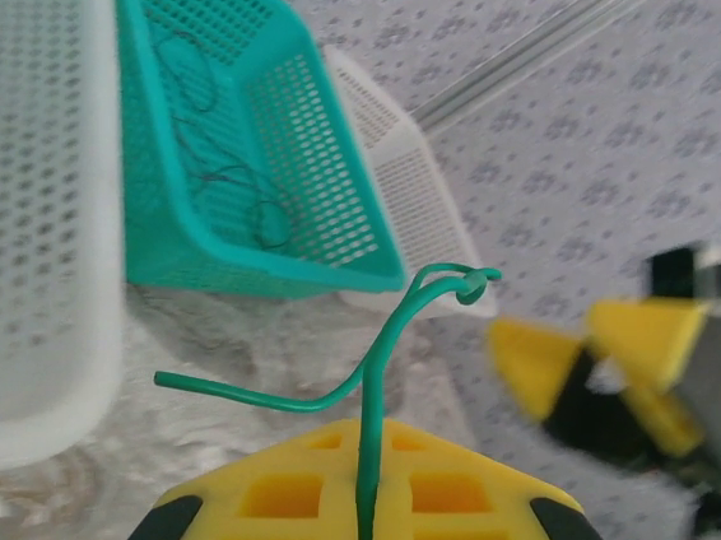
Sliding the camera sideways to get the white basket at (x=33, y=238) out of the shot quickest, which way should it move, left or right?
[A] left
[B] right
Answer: B
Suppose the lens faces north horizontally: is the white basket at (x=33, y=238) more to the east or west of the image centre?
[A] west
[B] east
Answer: A
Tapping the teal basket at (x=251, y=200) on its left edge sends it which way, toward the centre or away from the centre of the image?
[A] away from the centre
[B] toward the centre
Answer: B
